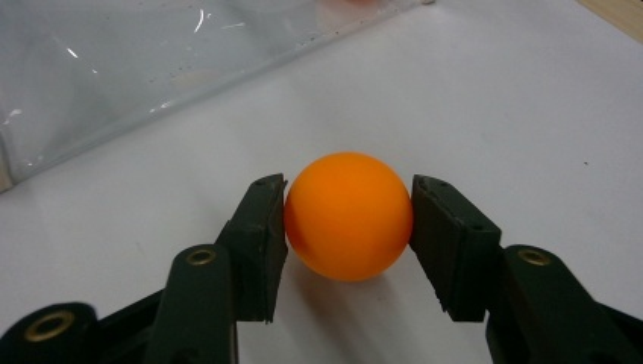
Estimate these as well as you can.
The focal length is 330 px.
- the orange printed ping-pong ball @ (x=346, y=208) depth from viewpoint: 7.3 cm
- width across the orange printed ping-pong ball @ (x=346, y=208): 3.2 cm
